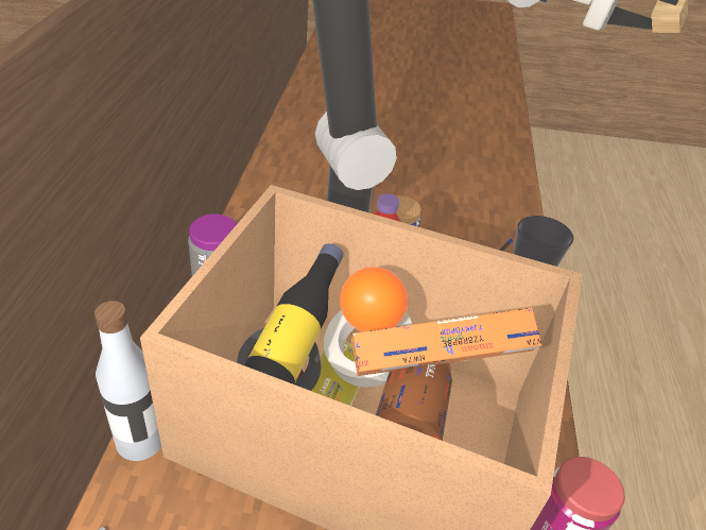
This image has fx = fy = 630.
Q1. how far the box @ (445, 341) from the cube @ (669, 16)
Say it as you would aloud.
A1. Twenty-eight inches

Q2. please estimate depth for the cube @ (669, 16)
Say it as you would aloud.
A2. Forty inches

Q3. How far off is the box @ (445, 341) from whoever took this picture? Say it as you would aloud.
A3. Twenty-seven inches

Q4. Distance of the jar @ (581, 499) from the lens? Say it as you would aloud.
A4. Twenty-five inches

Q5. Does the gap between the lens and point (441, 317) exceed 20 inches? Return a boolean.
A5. True

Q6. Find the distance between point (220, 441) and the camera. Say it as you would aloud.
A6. Twenty-seven inches

